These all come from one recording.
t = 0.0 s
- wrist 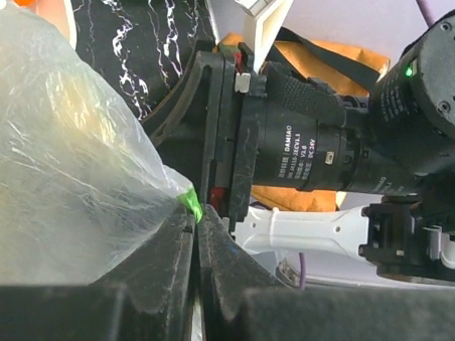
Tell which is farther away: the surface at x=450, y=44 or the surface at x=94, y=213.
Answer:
The surface at x=450, y=44.
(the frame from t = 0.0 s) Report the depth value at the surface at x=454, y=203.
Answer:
About 9.7 inches.
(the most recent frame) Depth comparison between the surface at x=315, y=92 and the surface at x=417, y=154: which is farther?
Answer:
The surface at x=315, y=92.
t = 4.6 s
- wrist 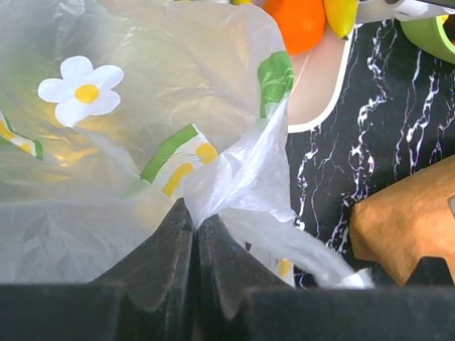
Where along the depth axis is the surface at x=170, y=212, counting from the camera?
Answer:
About 5.0 inches.
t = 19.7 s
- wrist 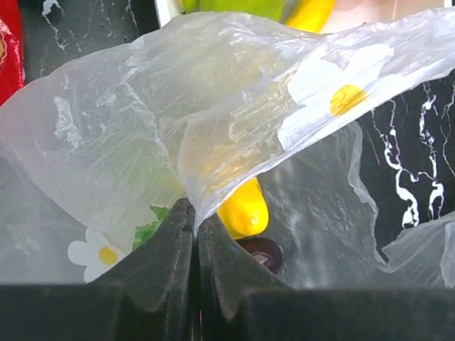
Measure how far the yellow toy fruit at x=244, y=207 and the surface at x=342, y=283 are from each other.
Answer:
About 7.3 inches.
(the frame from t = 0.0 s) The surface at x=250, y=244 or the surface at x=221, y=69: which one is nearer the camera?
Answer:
The surface at x=221, y=69.
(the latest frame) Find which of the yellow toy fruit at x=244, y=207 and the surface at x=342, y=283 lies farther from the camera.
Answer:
The surface at x=342, y=283.
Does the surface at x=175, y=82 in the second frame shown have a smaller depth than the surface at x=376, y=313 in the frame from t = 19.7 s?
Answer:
No.
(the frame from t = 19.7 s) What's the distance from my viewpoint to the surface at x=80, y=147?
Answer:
About 7.9 inches.
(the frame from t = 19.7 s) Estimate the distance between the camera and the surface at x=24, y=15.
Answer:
About 13.9 inches.
